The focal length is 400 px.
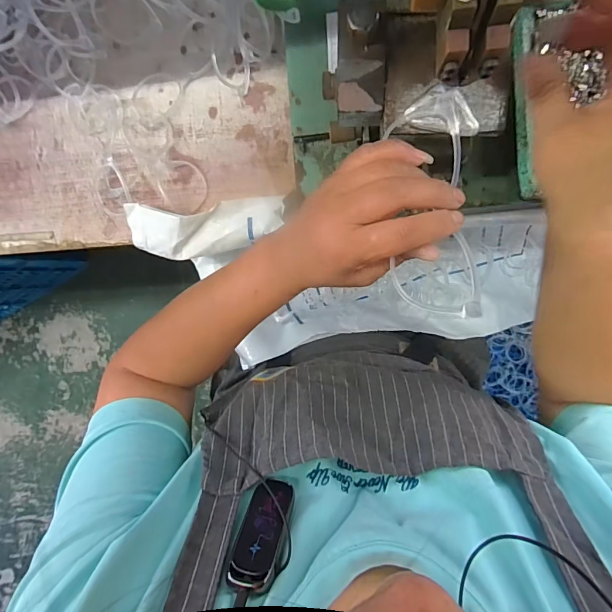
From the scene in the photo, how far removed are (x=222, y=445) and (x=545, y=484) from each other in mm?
211

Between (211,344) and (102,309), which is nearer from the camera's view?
(211,344)

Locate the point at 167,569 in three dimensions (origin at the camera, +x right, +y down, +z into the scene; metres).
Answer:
(-0.074, 0.141, 0.214)

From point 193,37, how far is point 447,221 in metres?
0.41

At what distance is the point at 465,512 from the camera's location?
0.24 m

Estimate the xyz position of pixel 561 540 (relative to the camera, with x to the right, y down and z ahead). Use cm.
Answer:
(14.2, 13.1, 22.4)

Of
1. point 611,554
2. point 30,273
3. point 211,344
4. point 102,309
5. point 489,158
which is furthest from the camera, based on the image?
point 102,309

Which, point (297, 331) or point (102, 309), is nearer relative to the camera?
point (297, 331)

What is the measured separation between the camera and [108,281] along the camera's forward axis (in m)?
1.28

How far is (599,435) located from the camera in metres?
0.29

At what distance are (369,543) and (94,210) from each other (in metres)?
0.48

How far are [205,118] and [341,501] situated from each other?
0.43 metres

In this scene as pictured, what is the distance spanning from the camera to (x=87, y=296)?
4.273ft

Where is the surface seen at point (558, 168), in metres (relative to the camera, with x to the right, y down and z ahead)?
(0.155, -0.084, 0.246)

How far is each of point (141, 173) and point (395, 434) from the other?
16.29 inches

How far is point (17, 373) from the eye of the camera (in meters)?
1.39

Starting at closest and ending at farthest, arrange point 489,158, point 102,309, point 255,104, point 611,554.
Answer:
point 611,554
point 489,158
point 255,104
point 102,309

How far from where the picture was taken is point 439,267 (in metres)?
0.61

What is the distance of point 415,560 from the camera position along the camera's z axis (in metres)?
0.21

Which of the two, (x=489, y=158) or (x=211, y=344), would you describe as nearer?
(x=211, y=344)

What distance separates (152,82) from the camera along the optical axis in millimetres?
474

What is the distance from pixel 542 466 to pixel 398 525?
0.10 m

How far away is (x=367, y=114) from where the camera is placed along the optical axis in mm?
266
